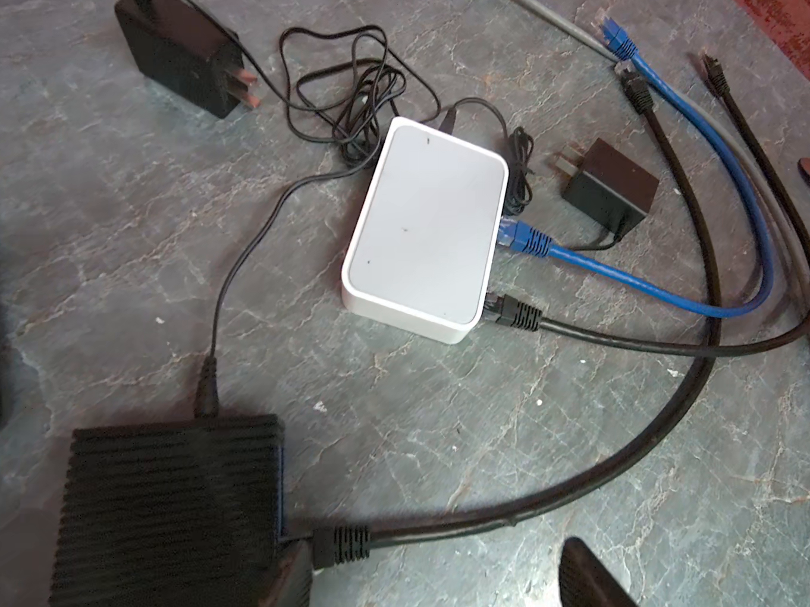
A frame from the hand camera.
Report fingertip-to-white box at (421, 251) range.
13.8 cm
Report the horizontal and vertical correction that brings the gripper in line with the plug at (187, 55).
11.7 cm to the left; 11.3 cm up
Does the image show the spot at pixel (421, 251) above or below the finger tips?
above
